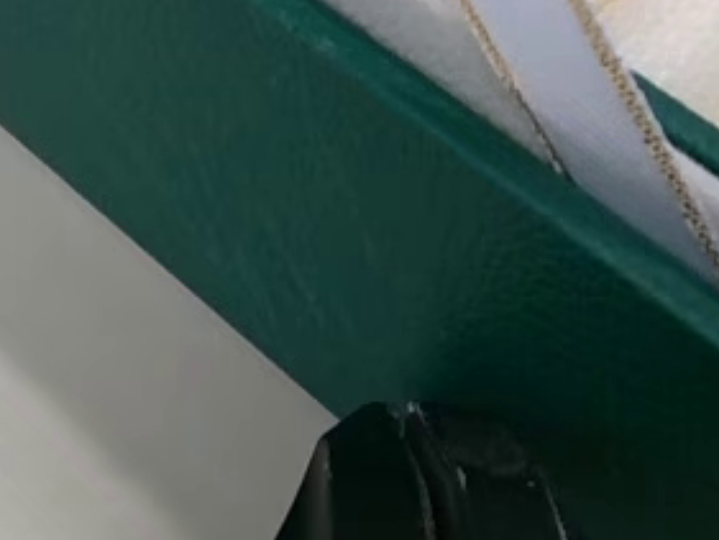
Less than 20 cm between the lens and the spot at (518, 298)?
Yes.
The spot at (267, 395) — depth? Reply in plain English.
Measured from the camera, the spot at (267, 395) is 11.9 cm away.
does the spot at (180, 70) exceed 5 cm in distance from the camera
Yes.
